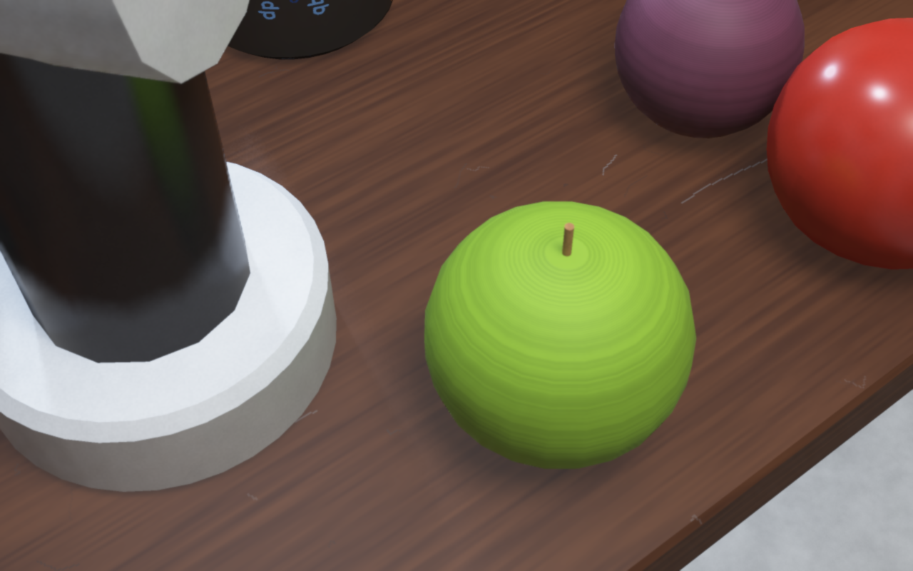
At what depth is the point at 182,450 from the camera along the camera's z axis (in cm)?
30.4

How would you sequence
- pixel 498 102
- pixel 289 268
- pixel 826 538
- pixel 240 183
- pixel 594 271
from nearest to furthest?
pixel 594 271 < pixel 289 268 < pixel 240 183 < pixel 498 102 < pixel 826 538

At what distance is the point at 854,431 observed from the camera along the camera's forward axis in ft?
1.18

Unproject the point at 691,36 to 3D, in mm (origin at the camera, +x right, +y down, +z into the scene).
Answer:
(78, -83, 365)

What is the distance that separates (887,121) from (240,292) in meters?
0.20

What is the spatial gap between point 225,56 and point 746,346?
0.24 metres

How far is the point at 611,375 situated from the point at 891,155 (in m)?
0.12

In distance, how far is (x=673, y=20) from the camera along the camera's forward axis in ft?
1.21

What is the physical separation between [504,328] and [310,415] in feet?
0.28

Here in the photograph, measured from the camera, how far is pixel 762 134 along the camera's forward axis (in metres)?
0.41

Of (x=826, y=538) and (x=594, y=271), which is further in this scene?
(x=826, y=538)

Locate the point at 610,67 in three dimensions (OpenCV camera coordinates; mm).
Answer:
(62, -87, 439)

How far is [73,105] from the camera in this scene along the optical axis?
237mm

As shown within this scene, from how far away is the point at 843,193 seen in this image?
1.085 ft

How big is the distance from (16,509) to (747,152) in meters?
0.28

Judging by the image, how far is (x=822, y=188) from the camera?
1.098 feet

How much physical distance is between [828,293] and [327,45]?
0.21 meters

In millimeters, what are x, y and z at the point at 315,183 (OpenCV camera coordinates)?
(-51, -37, 400)

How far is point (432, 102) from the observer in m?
0.43

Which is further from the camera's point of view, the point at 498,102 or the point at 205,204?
the point at 498,102

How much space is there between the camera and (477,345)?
0.28 m

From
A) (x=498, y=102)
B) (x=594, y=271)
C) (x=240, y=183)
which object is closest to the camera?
(x=594, y=271)

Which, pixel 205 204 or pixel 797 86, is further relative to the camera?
pixel 797 86
